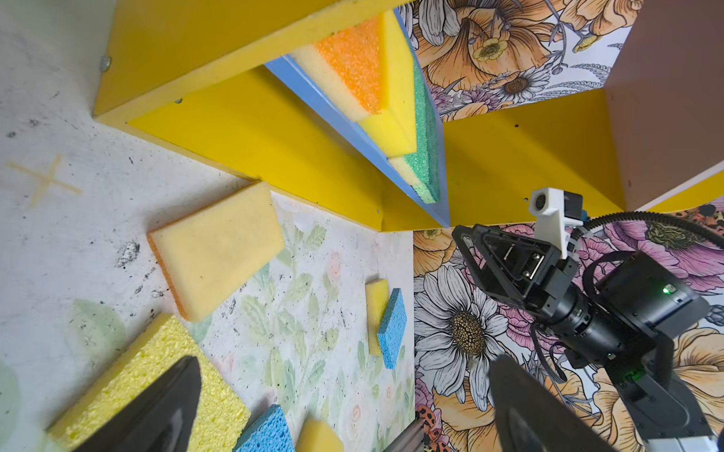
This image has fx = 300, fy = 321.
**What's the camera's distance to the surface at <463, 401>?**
roughly 818 mm

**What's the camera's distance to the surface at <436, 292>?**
roughly 907 mm

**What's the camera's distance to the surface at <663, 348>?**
roughly 327 mm

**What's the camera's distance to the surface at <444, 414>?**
roughly 828 mm

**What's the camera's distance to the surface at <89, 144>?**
roughly 176 mm

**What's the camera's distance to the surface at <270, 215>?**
roughly 297 mm

